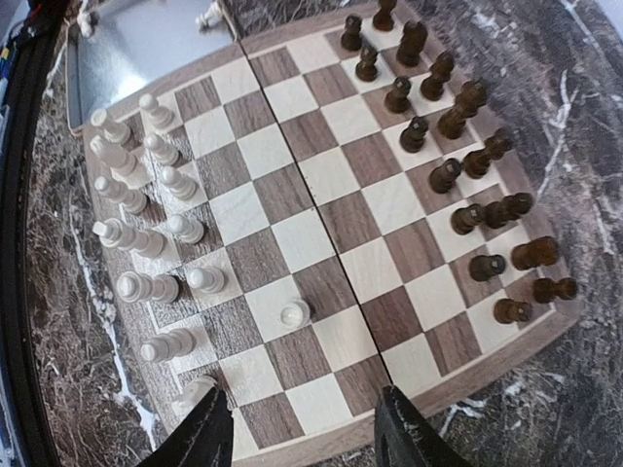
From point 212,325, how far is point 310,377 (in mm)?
64

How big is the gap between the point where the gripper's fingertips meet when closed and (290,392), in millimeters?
92

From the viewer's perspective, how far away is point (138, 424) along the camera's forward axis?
0.20 m

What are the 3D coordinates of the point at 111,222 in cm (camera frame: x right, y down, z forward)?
(-9.7, -0.6, 15.0)

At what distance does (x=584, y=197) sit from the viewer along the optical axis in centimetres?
21.0

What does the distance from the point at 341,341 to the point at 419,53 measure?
19.3 cm

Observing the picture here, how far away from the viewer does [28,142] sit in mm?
252

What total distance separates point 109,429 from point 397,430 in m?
0.24

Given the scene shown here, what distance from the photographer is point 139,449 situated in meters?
0.20

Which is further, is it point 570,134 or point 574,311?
point 570,134

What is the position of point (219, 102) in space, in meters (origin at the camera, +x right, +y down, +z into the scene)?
(-0.057, -0.090, 0.212)

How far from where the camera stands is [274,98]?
8.26 inches

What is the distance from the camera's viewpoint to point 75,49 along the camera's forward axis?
268mm

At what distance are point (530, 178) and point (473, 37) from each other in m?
0.14

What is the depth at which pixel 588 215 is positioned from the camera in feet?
0.68

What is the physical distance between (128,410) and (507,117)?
0.38 m

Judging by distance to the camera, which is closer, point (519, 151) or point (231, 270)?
point (231, 270)

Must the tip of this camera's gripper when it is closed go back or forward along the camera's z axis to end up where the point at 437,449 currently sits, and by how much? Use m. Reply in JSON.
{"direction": "back", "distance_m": 0.035}

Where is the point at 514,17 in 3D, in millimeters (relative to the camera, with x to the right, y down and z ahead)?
(219, -225, 246)

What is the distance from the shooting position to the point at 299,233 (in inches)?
7.57

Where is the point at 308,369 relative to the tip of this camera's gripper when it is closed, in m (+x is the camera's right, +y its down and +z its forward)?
(0.003, 0.024, 0.085)

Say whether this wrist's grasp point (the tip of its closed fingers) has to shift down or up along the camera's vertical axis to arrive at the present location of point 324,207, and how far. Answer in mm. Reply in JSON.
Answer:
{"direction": "up", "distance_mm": 67}

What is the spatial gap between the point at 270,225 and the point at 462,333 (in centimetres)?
13.1

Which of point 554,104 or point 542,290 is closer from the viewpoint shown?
point 542,290

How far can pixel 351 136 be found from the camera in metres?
0.20
